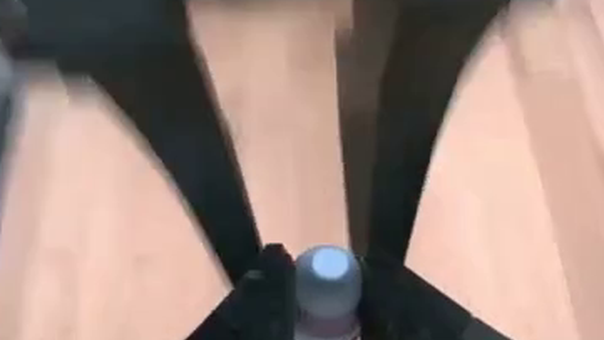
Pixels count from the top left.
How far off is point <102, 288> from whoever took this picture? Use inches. 17.1 in or so.
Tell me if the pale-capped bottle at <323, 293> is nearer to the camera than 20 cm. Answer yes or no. Yes
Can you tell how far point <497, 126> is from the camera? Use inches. It's 18.1 in away.
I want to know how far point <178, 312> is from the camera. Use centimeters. Roughly 41.8 cm from the viewpoint.
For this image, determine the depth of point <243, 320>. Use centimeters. Roughly 7.4 cm from the viewpoint.
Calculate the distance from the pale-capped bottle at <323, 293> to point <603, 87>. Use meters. My estimate is 0.450 m.
